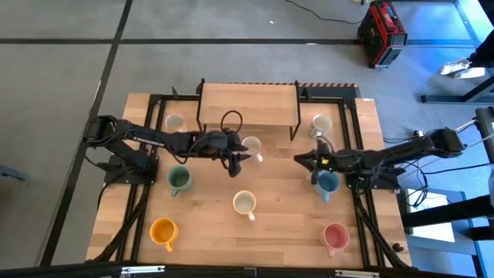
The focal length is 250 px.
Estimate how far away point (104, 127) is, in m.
0.702
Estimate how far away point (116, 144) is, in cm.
77.4
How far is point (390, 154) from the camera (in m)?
0.803
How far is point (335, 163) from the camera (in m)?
0.871
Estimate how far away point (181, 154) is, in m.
0.765
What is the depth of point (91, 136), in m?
0.671
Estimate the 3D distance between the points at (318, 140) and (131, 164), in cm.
70.1
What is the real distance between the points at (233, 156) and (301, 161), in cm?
26.2
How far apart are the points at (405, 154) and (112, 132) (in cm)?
91.5
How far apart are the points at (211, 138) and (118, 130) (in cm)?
25.5
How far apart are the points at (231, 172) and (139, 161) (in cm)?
35.1
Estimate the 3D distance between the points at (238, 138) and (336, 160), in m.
0.360
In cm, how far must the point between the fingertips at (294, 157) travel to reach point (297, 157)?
1.2
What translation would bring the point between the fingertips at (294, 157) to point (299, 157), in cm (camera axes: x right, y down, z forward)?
2.0, 0.0, -0.2
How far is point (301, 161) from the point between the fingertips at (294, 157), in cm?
3.4
